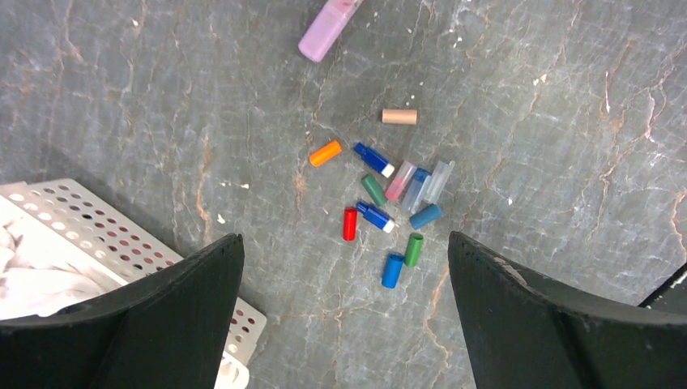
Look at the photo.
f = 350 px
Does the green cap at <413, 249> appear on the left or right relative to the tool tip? right
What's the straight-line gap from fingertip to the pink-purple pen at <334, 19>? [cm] roughly 21.8 cm
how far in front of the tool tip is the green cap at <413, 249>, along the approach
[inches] roughly 3.7 in
